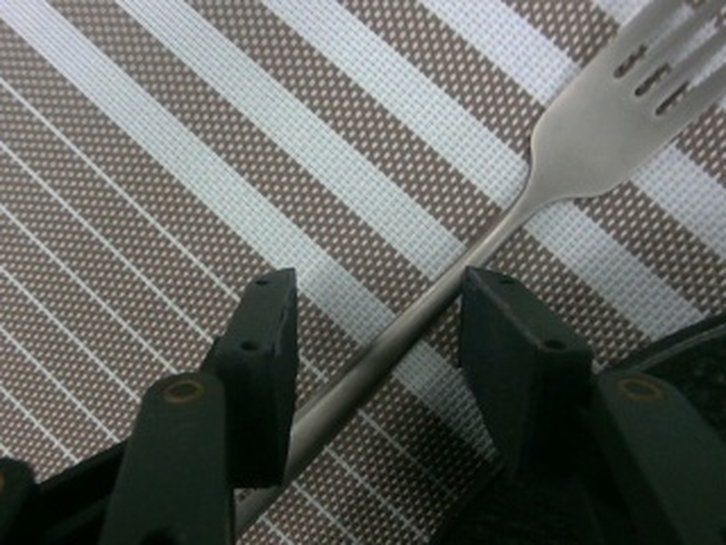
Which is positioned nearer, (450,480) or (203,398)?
(203,398)

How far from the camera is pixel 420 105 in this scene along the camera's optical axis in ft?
0.38

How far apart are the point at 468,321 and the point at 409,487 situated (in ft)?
0.17

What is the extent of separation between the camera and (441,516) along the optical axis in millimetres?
122

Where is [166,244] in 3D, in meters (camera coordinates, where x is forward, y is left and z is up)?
(0.125, 0.051, 0.007)

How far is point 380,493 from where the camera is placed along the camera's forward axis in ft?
0.40

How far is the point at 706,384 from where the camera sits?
0.09 metres

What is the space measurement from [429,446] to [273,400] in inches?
2.44

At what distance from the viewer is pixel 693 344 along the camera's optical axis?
89mm

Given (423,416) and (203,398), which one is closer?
(203,398)

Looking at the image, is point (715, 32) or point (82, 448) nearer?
point (715, 32)

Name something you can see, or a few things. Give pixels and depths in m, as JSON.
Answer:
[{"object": "mat", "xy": [87, 171], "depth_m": 0.126}]

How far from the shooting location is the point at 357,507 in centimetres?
12.4

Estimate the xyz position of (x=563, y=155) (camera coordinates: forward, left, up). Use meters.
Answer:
(0.113, -0.045, 0.026)

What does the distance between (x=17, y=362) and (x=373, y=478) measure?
10.1 cm

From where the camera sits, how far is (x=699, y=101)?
0.361 ft

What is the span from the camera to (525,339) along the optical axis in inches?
2.84
